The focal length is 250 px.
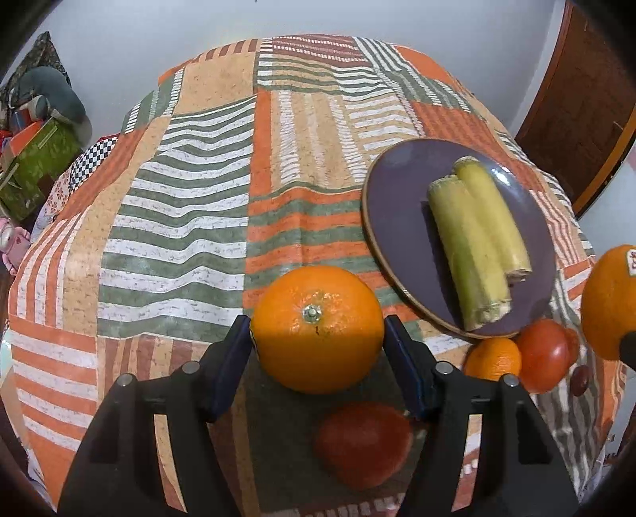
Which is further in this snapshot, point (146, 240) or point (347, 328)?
point (146, 240)

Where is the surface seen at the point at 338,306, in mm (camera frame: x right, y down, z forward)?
(8, 20, 98)

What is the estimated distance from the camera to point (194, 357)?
119mm

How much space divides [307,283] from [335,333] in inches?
0.97

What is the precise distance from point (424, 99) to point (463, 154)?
16.2 cm

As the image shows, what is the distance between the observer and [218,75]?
263mm

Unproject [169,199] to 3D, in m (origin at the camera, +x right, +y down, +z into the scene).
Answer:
(-0.133, -0.051, 0.185)

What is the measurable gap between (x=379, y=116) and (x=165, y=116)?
0.284 metres

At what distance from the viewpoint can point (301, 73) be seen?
0.931 feet

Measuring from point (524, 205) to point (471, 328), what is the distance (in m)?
0.160

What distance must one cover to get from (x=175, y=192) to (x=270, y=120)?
13.1 cm

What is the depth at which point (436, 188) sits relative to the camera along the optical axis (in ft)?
0.531

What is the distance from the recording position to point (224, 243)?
168mm

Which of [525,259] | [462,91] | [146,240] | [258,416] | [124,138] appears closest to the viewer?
[258,416]

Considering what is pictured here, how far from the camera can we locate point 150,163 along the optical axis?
0.620 ft

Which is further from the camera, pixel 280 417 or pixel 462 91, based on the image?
pixel 462 91

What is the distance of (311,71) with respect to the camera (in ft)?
0.959

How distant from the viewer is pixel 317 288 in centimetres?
10.3

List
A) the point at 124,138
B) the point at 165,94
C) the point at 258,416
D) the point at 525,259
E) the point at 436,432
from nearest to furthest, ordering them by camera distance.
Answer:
the point at 436,432, the point at 258,416, the point at 525,259, the point at 124,138, the point at 165,94

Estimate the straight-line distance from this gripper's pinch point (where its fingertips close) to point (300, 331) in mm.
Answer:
38

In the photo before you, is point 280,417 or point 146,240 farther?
point 146,240

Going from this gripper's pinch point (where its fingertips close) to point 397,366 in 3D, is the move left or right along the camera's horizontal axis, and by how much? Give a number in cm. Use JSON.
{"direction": "right", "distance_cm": 3.2}

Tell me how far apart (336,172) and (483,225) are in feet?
0.427

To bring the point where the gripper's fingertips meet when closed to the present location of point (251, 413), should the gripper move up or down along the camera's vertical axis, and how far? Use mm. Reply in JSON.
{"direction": "down", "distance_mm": 49}

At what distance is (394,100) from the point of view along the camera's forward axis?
266mm

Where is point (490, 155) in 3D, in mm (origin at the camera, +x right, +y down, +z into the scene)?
(218, -129, 235)

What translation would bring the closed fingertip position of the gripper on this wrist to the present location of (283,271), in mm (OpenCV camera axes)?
(-22, -26, 22)
